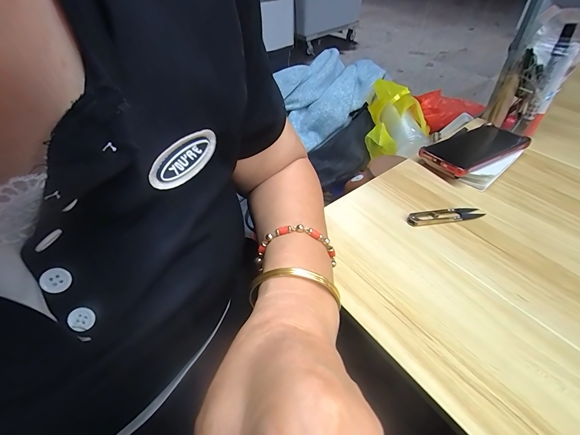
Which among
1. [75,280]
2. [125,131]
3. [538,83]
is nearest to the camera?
[125,131]

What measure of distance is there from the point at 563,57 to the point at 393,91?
0.779 feet

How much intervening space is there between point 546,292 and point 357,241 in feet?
0.65

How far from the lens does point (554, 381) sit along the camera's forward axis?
0.803ft

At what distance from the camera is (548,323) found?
28.0 cm

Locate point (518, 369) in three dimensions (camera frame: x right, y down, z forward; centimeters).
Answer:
(19.8, 13.2, 25.0)

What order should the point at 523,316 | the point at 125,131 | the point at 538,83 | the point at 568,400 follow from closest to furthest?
the point at 125,131, the point at 568,400, the point at 523,316, the point at 538,83

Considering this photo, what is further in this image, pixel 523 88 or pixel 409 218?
pixel 523 88

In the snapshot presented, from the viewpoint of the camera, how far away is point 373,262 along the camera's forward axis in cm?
33.0

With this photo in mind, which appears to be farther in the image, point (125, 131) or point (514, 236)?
point (514, 236)

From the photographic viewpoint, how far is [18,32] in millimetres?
113

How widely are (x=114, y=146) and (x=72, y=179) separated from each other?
0.85 inches

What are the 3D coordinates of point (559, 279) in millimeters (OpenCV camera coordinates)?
(291, 67, 312)

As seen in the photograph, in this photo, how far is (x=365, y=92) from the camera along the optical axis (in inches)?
26.85

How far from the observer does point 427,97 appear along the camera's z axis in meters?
0.67

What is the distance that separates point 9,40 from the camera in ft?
0.37

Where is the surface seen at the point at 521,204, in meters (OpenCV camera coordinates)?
(0.314, -0.018, 0.391)

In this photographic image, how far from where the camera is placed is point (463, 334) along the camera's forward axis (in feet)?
0.89

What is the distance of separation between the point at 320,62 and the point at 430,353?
65.2 centimetres

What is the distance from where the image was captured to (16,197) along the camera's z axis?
0.12 metres

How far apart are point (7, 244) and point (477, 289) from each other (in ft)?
1.23

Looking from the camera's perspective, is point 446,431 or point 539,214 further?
point 446,431

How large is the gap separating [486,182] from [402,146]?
0.24m
